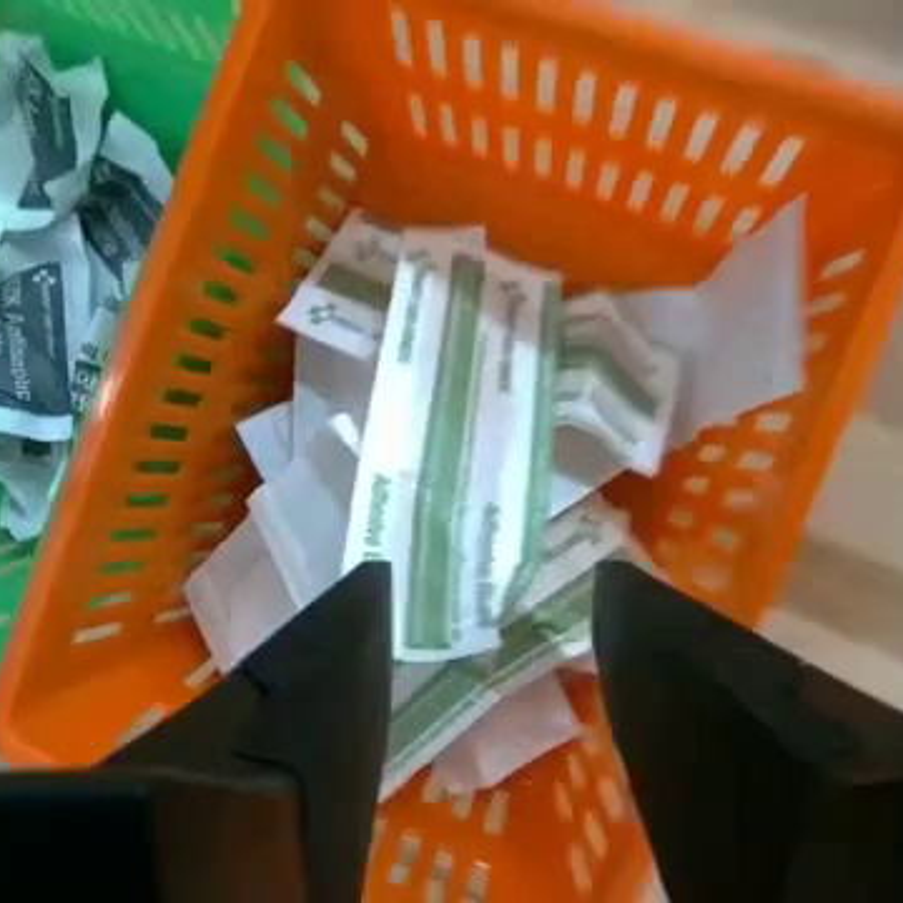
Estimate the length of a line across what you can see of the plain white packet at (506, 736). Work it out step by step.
Physical size ~ 3.1 cm
Endpoints: (437, 778), (569, 700)
Size in pixels = sqrt((569 - 437)**2 + (778 - 700)**2) = 153 px
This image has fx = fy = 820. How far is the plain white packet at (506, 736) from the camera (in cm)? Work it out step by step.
Distance = focal length * physical size / size in pixels = 820 * 3.1 / 153 = 16.6 cm
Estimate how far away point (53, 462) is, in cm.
19.2
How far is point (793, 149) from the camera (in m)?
0.131
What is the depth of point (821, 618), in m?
0.171
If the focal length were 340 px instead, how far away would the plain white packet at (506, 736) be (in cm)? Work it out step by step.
Distance = focal length * physical size / size in pixels = 340 * 3.1 / 153 = 6.9 cm
